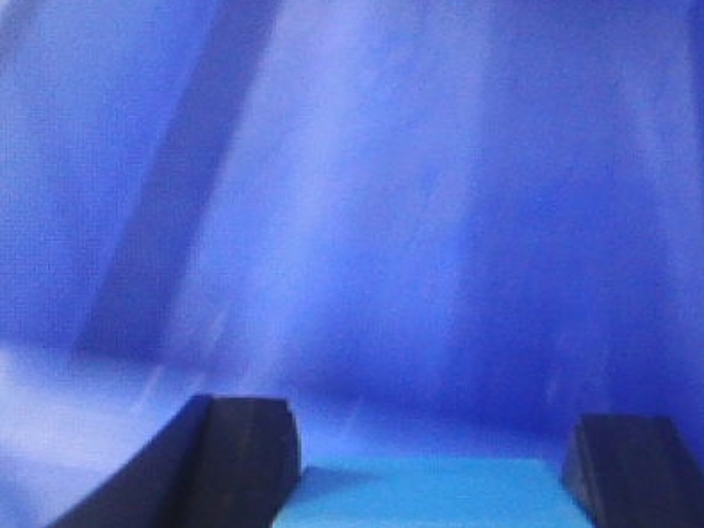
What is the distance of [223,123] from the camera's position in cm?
49.4

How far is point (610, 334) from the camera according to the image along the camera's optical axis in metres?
0.446

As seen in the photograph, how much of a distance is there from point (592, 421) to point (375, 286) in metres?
0.337

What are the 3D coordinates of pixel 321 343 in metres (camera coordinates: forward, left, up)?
(0.423, 0.014, -0.038)

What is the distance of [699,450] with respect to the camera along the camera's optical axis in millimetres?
411

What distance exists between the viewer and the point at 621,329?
0.449 metres

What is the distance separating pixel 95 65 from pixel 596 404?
0.272 metres

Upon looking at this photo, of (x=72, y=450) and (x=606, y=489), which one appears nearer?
(x=606, y=489)

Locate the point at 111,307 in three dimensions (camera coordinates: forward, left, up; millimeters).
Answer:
(421, 112, -20)

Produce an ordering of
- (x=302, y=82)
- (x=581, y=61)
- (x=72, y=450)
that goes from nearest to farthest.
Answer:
(x=72, y=450), (x=302, y=82), (x=581, y=61)

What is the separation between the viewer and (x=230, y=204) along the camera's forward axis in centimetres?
46.3

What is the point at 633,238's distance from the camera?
48.5cm

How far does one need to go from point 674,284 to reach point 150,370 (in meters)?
0.276

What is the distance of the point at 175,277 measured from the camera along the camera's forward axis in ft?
1.423

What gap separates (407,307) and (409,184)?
81 millimetres

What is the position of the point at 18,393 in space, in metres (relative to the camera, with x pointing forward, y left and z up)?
(0.210, 0.077, -0.030)

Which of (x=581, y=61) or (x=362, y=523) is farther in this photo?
(x=581, y=61)

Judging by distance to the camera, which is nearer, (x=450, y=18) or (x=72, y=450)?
(x=72, y=450)

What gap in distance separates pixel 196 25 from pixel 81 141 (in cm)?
17.3

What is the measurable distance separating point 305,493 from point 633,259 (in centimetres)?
40.9

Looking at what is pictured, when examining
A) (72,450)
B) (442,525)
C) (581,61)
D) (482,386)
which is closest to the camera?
(442,525)

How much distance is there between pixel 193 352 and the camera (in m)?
0.412

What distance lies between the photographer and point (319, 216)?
1.529 feet
